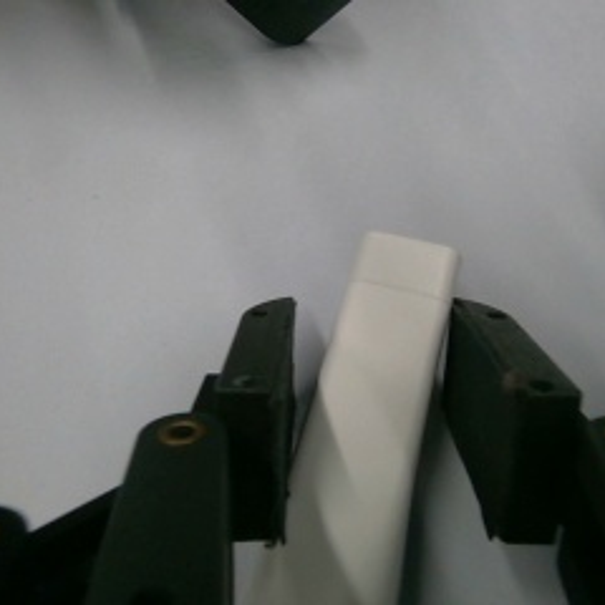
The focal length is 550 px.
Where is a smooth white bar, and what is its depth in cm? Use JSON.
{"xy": [339, 563], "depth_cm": 7.0}
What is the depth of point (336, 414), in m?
0.080
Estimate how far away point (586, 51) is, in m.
0.151
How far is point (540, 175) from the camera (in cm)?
13.4
